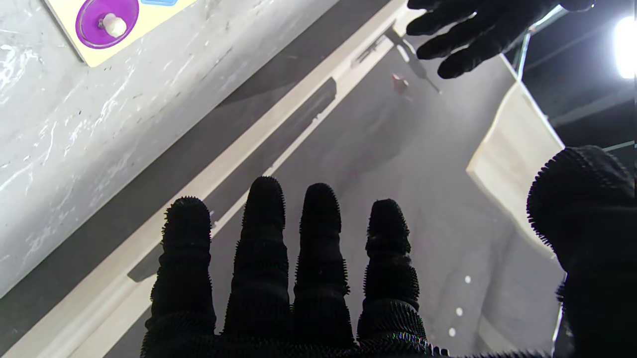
**Taking the purple circle @ <106, 21> as the closer one, how much farther is pixel <263, 154>? Round it.**
The depth offset of pixel <263, 154> relative to the purple circle @ <106, 21> is 15 inches.

**Distance of pixel <258, 39> from the lens? Round it.**
In camera coordinates, pixel <258, 39> has a depth of 18 inches.

**Looking at this photo, is pixel <31, 233> or pixel <589, 138> farther from where the picture was taken?**
Of pixel <31, 233> and pixel <589, 138>, the one sitting further away is pixel <589, 138>.

**Say whether pixel <452, 196> is located less than 70 inches from the camera that shot this.**
Yes.

**What depth does the camera see pixel <188, 51> at? Round it.**
The camera sees pixel <188, 51> at a depth of 12 inches.

